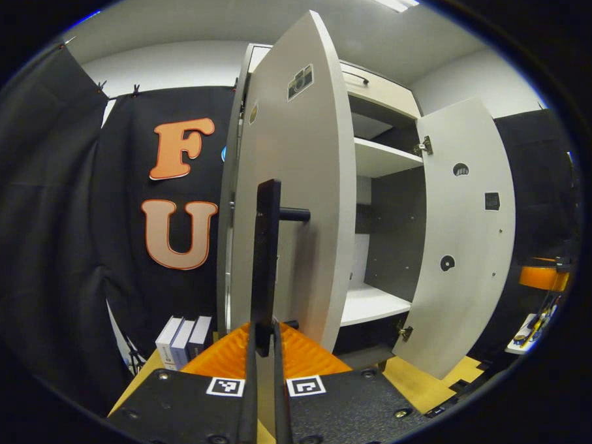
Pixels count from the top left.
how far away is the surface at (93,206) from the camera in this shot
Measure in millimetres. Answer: 392 mm.
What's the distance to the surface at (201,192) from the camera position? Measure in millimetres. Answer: 501 mm.
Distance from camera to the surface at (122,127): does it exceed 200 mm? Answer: Yep.
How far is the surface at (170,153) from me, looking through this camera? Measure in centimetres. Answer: 46.2 cm.
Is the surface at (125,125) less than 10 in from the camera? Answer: Nope.
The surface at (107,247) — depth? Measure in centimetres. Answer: 41.7 cm.
